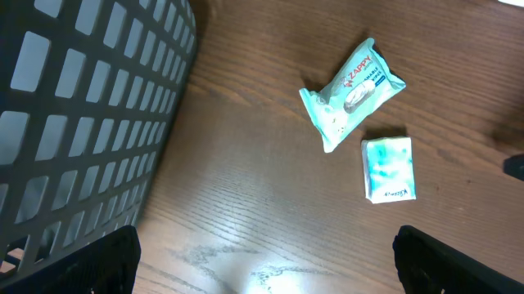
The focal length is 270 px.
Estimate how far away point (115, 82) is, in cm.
18.5
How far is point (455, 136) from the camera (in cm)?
32.9
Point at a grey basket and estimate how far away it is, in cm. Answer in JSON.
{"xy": [97, 54], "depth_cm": 15.7}
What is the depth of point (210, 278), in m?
0.36
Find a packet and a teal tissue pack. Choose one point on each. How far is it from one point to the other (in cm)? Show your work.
Packet: pixel (364, 85), depth ≈ 29.7 cm
Teal tissue pack: pixel (386, 151), depth ≈ 30.7 cm
Difference across the image ≈ 8.0 cm
Depth difference = 30.7 − 29.7 = 1.0 cm
Total distance = √(difference across the image² + depth difference²) = √(8.0² + 1.0²) = 8.1 cm
